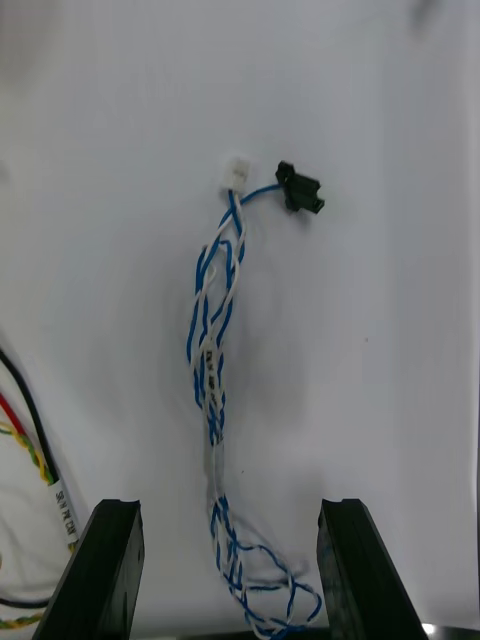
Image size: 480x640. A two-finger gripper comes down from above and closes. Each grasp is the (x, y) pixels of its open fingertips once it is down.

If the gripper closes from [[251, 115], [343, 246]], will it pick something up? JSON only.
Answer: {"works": true}

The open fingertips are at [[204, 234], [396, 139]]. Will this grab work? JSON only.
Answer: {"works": true}

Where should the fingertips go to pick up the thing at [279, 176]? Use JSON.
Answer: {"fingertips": [[242, 218], [349, 154]]}

